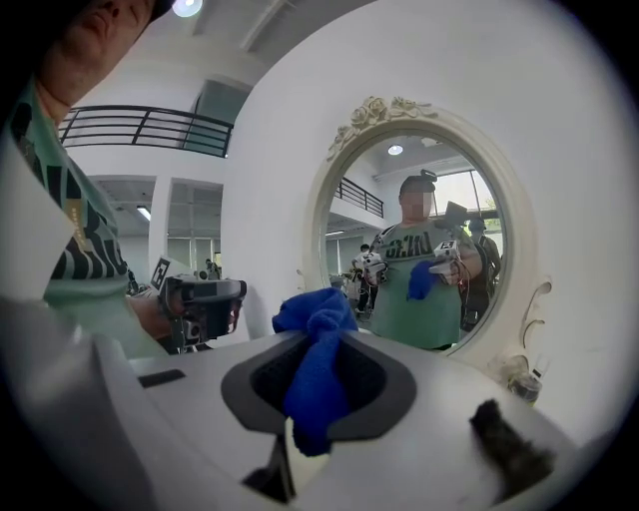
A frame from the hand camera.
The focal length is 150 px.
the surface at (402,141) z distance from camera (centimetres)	30.1
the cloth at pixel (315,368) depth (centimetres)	7.7
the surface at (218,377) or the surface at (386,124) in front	surface at (218,377)
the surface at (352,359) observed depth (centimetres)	7.7
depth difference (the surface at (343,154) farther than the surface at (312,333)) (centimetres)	28.2
